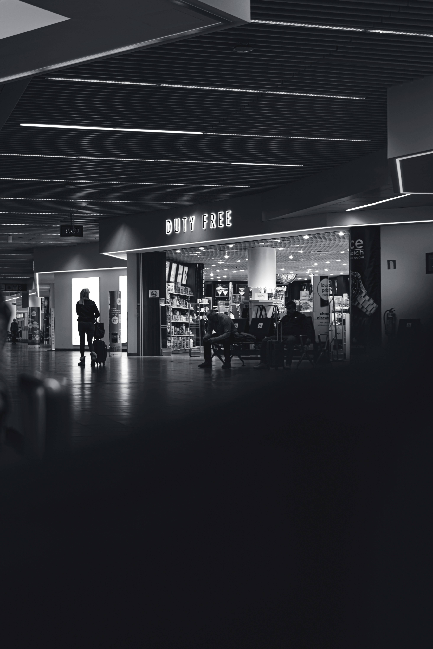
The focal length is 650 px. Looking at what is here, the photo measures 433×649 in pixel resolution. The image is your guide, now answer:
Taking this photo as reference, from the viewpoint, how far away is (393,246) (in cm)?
1510

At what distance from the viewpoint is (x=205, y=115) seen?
9727 millimetres

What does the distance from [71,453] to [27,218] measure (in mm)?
15337

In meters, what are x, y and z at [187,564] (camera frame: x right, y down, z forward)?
(-0.09, 0.74, 2.03)

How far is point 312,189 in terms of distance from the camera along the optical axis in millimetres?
13695

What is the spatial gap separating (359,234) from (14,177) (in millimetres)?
7692

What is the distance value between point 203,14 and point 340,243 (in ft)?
47.0

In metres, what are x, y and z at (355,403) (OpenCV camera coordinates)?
(0.25, 0.14, 1.20)

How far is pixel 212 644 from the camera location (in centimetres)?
145

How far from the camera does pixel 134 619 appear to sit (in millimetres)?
1639

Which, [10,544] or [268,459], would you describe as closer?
[10,544]

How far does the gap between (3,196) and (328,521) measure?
47.1 feet

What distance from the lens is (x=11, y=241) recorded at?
22.5 meters

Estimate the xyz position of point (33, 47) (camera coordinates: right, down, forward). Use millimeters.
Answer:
(-1753, -2654, 6270)

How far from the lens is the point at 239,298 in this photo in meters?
23.8

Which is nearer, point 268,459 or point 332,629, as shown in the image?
point 332,629

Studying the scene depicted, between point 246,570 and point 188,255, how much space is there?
63.6 feet

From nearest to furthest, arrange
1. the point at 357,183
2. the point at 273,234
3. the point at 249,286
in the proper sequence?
the point at 357,183, the point at 273,234, the point at 249,286

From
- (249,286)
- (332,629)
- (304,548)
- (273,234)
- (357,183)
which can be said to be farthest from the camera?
(249,286)

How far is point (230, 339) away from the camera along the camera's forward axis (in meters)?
12.8

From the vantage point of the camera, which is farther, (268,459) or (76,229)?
(76,229)

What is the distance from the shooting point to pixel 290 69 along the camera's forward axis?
312 inches

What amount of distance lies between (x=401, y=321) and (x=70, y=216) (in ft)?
44.4
